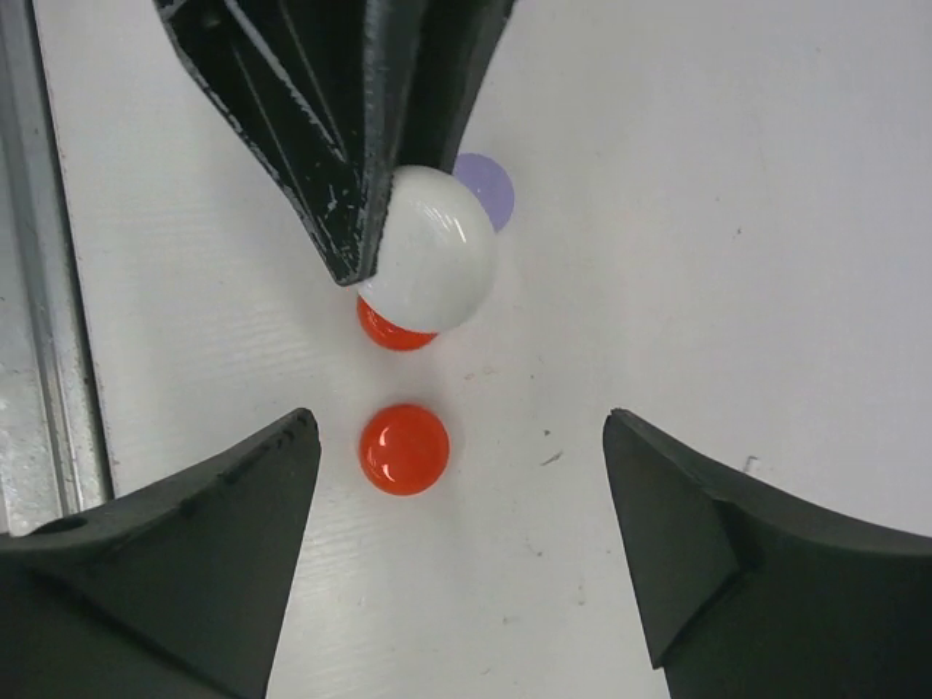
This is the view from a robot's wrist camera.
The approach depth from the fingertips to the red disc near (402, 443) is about 7.2 centimetres.
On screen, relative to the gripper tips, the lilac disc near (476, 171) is higher.
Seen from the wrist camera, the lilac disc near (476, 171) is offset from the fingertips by 0.6 centimetres to the right.
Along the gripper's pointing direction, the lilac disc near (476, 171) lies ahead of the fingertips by 20.8 centimetres.
